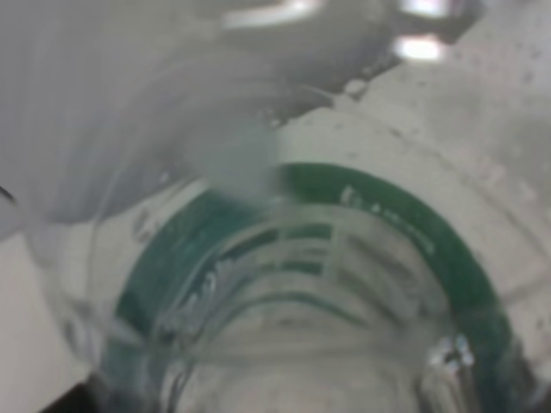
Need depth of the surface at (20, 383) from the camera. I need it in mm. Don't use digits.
Two hundred thirty-six millimetres.

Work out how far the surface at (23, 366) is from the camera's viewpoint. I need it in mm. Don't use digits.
Two hundred forty-one millimetres.

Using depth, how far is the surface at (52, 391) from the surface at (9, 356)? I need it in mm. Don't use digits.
Thirty-four millimetres.

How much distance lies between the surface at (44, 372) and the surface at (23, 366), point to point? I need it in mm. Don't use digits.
Twelve millimetres.

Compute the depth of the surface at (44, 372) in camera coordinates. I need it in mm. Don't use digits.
Two hundred thirty-six millimetres.

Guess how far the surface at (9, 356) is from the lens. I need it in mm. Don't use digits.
Two hundred forty-six millimetres.

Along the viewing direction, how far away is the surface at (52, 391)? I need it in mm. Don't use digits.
Two hundred twenty-nine millimetres.

